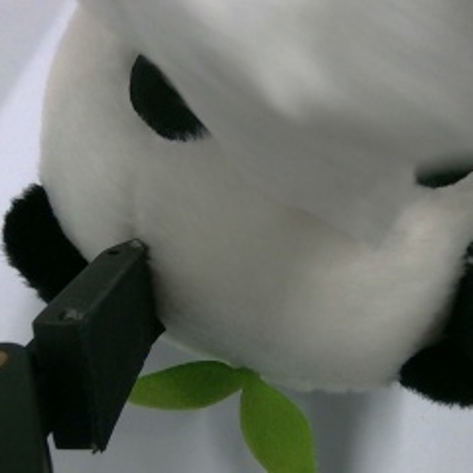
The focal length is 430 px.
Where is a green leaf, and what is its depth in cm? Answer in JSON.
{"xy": [192, 385], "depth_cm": 12.2}
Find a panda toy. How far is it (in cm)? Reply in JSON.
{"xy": [304, 140], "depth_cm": 6.9}
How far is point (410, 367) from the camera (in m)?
0.09
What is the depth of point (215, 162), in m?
0.08
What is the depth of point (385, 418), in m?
0.15
